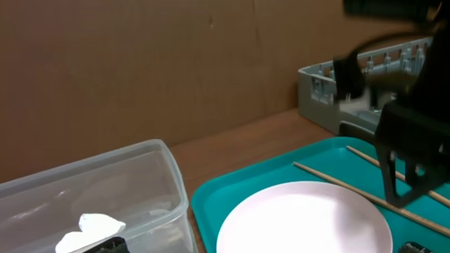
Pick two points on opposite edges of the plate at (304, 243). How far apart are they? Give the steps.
Actual size ≈ 18.3 cm
Opposite edges: (216, 244), (392, 244)
Apparent size = 392 − 216 = 176 px
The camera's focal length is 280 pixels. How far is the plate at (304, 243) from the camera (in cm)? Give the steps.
Distance = focal length × actual size / apparent size = 280 × 18.3 / 176 = 29.1 cm
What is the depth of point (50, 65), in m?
0.465
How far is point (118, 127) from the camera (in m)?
0.548
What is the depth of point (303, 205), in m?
0.367
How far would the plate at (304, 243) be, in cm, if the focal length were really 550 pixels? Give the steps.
Distance = focal length × actual size / apparent size = 550 × 18.3 / 176 = 57.2 cm
